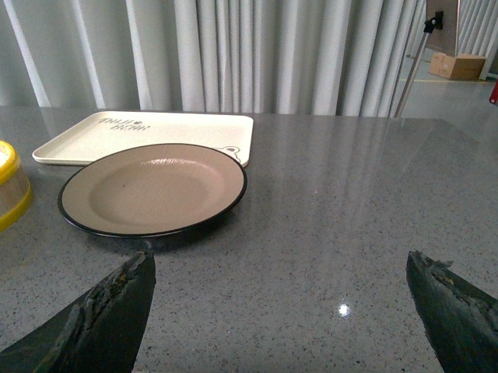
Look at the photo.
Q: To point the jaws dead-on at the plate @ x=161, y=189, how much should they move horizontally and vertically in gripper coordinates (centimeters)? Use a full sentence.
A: Aligning the claw with the plate @ x=161, y=189 in gripper coordinates takes 12.9cm to the left and 14.1cm down.
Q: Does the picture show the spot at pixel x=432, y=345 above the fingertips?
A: No.
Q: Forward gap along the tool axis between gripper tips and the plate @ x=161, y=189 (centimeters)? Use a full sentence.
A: Projected onto the approach axis, the distance from the fingertips to the plate @ x=161, y=189 comes to 28.9cm.
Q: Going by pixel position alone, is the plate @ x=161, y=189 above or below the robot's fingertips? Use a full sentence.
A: In the photo, the plate @ x=161, y=189 is above the robot's fingertips.
